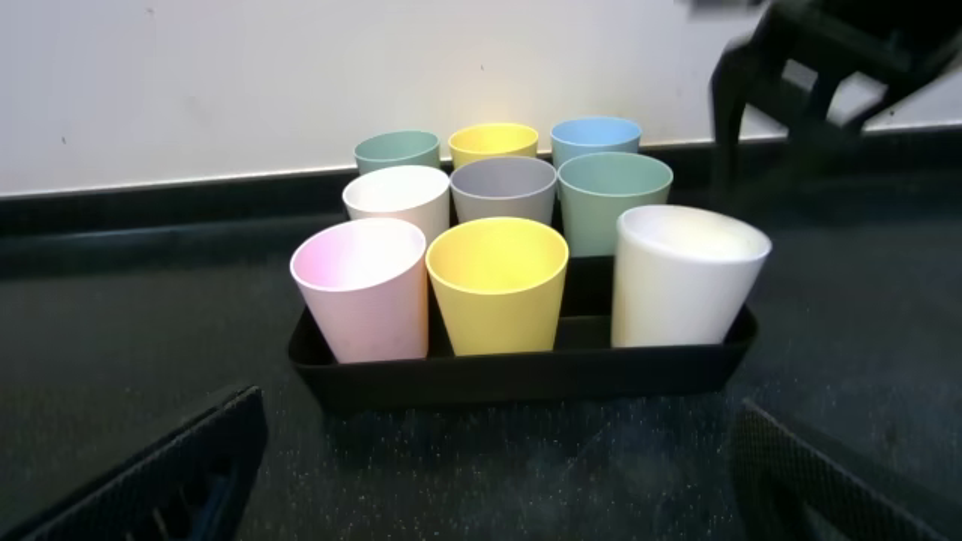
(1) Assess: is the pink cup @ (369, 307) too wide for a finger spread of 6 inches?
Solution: No.
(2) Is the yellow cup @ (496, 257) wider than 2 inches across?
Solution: Yes.
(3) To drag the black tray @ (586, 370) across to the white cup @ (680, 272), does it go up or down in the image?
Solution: up
